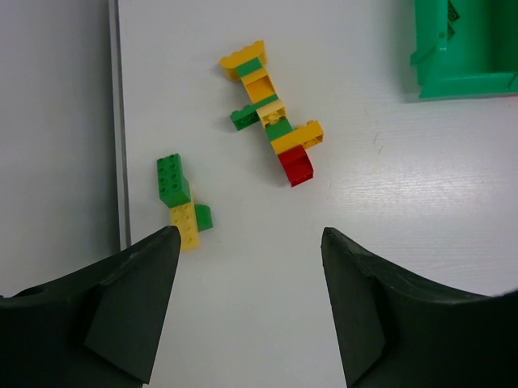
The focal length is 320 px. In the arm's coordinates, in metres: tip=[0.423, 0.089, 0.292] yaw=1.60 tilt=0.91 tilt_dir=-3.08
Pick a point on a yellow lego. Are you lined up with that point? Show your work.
Yellow lego: at (252, 52)
Spot straight below the gripper: (268, 214)
Error right in the image ≈ -0.016 m
Error up in the image ≈ 0.207 m
Image right, in the arm's axes = (cos(yaw), sin(yaw)) = (cos(1.60), sin(1.60)) = (-0.029, 1.000)
Image up, in the arm's axes = (-sin(yaw), cos(yaw)) = (-1.000, -0.029)
Move = error right × image right + error up × image up = -0.016 × (-0.029, 1.000) + 0.207 × (-1.000, -0.029) = (-0.207, -0.022) m
New position = tip + move = (0.423, 0.089) + (-0.207, -0.022) = (0.216, 0.067) m
Distance to move = √((-0.207)² + (-0.022)²) = 0.208 m
Lined up (within 0.02 m)? 0.208 ≥ 0.02, so no
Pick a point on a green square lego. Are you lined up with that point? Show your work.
Green square lego: at (173, 185)
Spot straight below the gripper: (268, 214)
Error right in the image ≈ -0.118 m
Error up in the image ≈ 0.038 m
Image right, in the arm's axes = (cos(yaw), sin(yaw)) = (cos(1.60), sin(1.60)) = (-0.029, 1.000)
Image up, in the arm's axes = (-sin(yaw), cos(yaw)) = (-1.000, -0.029)
Move = error right × image right + error up × image up = -0.118 × (-0.029, 1.000) + 0.038 × (-1.000, -0.029) = (-0.035, -0.119) m
New position = tip + move = (0.423, 0.089) + (-0.035, -0.119) = (0.388, -0.030) m
Distance to move = √((-0.035)² + (-0.119)²) = 0.124 m
Lined up (within 0.02 m)? 0.124 ≥ 0.02, so no
